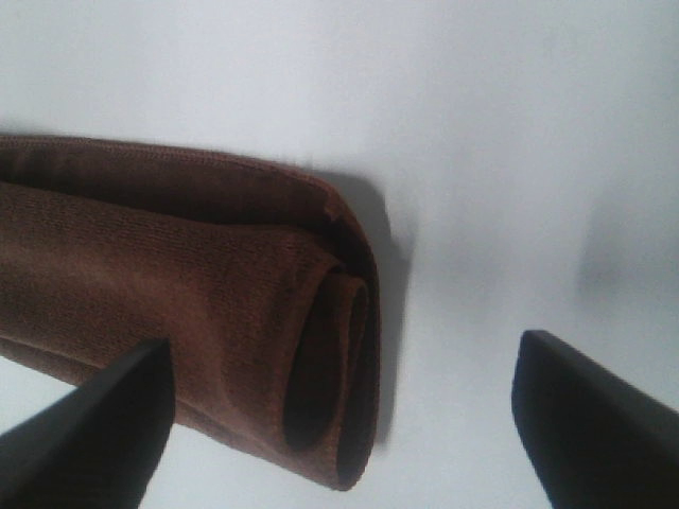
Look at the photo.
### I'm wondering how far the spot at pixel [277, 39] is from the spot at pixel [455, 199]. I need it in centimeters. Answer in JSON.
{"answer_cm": 7.9}

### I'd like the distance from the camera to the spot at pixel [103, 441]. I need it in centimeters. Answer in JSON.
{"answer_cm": 8.8}

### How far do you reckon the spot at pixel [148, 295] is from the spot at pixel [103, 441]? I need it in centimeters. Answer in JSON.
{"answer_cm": 8.5}

